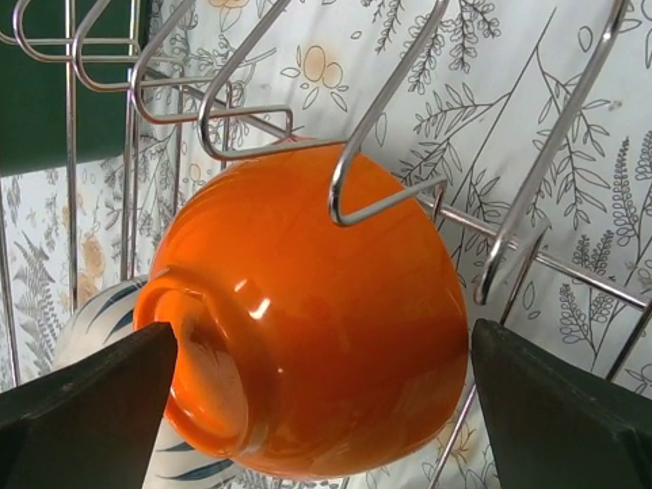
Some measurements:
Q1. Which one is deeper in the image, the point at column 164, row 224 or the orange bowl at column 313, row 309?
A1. The point at column 164, row 224

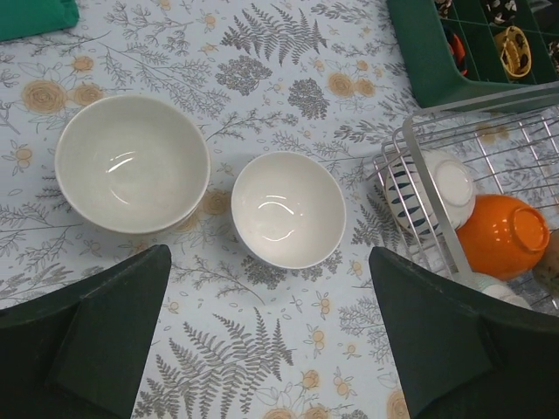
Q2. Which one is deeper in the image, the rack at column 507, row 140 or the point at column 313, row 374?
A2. The rack at column 507, row 140

